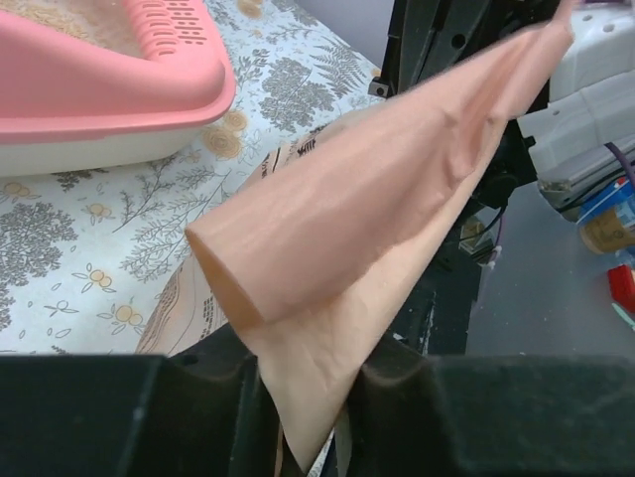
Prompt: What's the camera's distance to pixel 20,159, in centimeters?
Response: Roughly 27.2 cm.

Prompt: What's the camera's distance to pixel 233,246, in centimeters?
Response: Roughly 6.6 cm.

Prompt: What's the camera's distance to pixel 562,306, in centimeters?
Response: Roughly 58.8 cm.

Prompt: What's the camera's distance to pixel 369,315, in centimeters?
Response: Roughly 8.2 cm.

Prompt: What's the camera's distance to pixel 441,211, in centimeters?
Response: Roughly 9.0 cm.

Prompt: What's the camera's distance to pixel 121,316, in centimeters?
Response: Roughly 29.3 cm.

